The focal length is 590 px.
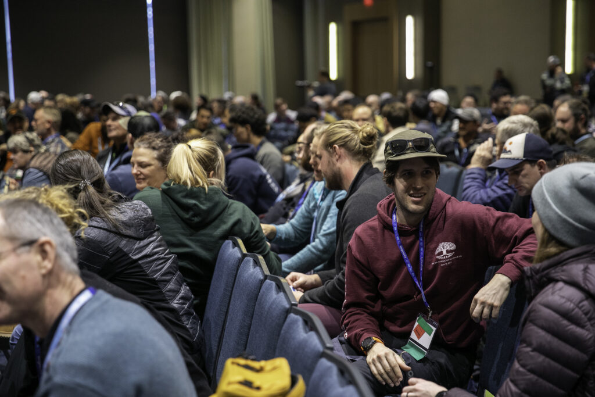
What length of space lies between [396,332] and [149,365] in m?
1.31

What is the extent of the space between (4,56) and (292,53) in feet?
25.8

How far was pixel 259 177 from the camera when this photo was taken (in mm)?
4781

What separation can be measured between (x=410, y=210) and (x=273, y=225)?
5.04 feet

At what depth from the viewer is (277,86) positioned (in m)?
17.4

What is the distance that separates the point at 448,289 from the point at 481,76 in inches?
505

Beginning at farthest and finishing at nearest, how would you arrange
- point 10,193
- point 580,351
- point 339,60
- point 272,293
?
point 339,60, point 10,193, point 272,293, point 580,351

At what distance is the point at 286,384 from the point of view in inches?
50.2

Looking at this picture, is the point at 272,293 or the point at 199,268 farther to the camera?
the point at 199,268

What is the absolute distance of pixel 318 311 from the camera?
109 inches

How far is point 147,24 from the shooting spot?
17.3 m

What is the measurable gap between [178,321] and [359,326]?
2.37 ft

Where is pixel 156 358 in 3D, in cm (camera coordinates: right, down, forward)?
(-29, 33, 123)

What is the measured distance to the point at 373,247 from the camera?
92.1 inches

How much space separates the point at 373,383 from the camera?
2.16 metres

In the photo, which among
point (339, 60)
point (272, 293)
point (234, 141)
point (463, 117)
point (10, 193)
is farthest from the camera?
point (339, 60)

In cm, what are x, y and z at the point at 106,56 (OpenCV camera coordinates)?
(-546, -406, 1697)

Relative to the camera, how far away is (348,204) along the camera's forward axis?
2818mm

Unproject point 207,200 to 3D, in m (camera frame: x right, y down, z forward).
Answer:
(-0.42, 0.01, 2.75)

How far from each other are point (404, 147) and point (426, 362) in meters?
0.82

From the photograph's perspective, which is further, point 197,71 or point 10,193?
point 197,71

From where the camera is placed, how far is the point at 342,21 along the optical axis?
16.3 metres

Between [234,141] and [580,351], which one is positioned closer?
[580,351]
